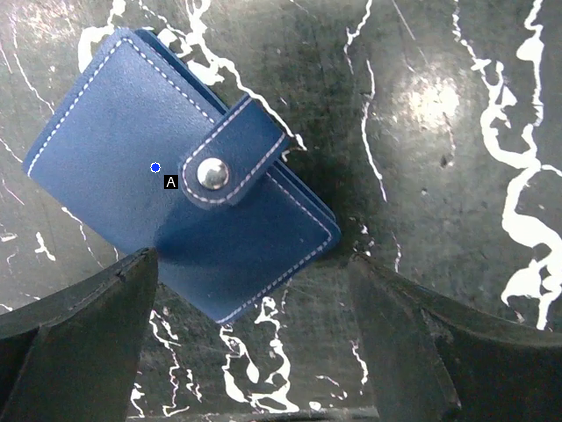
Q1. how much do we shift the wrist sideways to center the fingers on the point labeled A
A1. left by 3 cm

